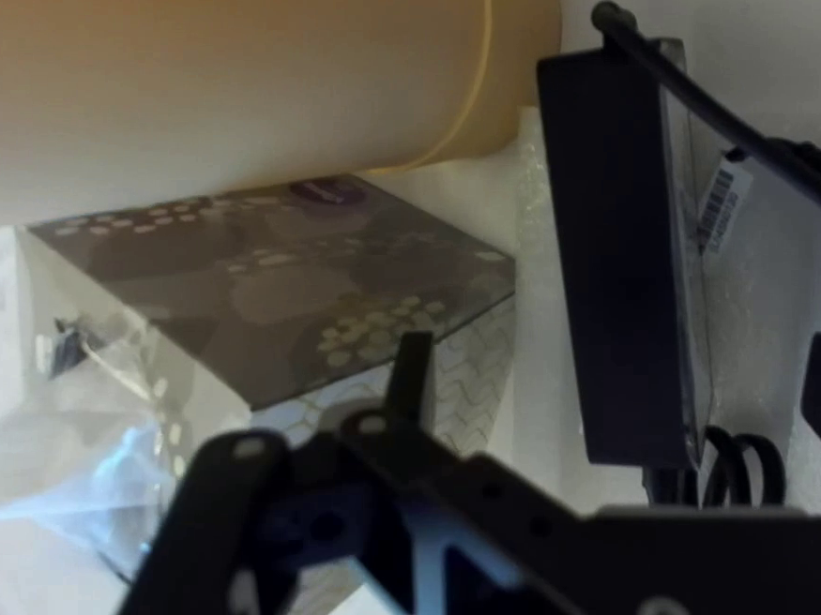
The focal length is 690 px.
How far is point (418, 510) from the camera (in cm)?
9.3
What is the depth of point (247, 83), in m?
0.138
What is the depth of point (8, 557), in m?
0.342
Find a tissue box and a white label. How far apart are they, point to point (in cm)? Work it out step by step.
Tissue box: at (264, 285), depth ~ 20.2 cm
White label: at (731, 182), depth ~ 20.6 cm
Gap in the image plane ~ 14.2 cm
Depth gap = 20.6 - 20.2 = 0.4 cm
Distance = sqrt(gap in the image plane**2 + depth gap**2) = sqrt(14.2**2 + 0.4**2) = 14.2 cm
